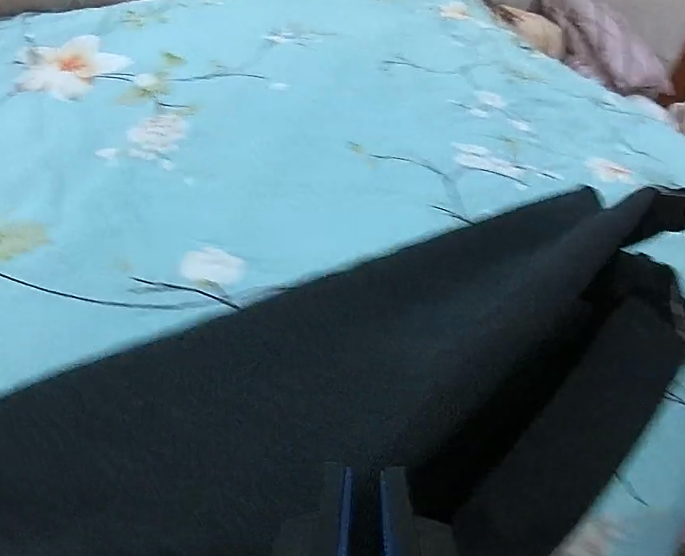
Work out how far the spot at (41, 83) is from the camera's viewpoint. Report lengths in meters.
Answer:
0.358m
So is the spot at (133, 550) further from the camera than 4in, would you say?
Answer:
yes
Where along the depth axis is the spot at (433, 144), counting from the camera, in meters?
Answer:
0.379m
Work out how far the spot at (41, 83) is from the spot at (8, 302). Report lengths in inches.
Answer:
9.9in
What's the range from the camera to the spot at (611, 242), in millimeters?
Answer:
244mm
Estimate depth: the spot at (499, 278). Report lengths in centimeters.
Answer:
24.5cm
